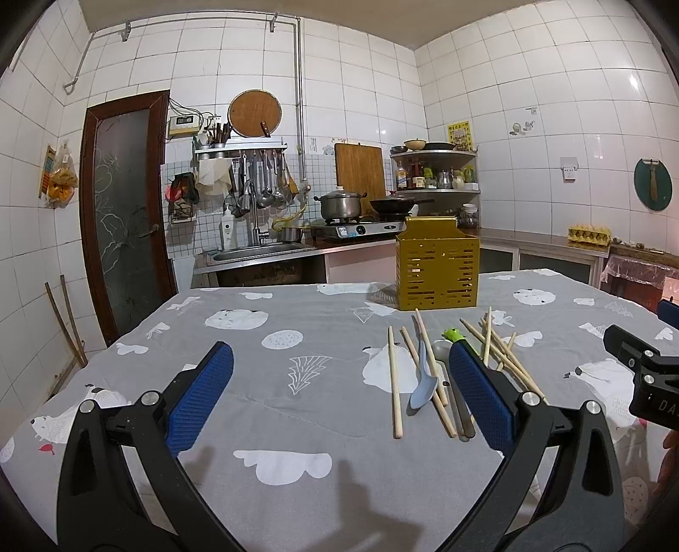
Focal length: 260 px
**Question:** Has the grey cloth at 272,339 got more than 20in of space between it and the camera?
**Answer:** No.

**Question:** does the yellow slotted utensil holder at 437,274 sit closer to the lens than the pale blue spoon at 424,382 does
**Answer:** No.

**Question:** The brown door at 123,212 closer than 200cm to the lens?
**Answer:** Yes.

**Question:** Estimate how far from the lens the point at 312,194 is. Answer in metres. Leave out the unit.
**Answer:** 1.784

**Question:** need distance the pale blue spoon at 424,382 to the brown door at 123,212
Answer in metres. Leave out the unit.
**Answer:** 1.791

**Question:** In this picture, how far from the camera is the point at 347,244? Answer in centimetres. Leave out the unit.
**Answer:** 132.5

